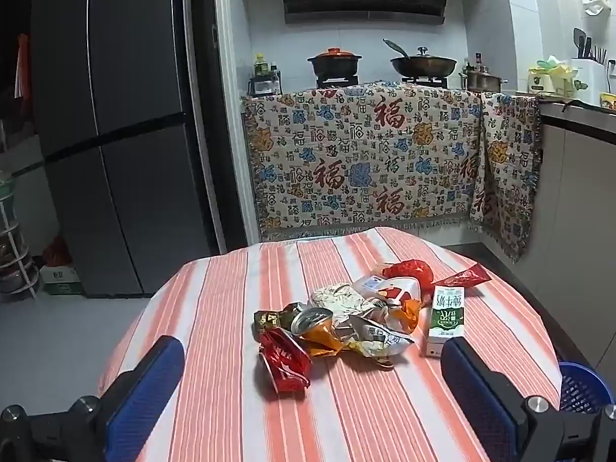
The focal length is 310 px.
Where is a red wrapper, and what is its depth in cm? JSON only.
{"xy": [284, 355], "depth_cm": 35.7}
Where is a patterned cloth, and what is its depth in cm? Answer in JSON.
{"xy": [340, 161], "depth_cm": 118.6}
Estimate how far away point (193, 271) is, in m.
0.625
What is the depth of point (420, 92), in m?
1.063
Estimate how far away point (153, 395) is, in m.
0.086
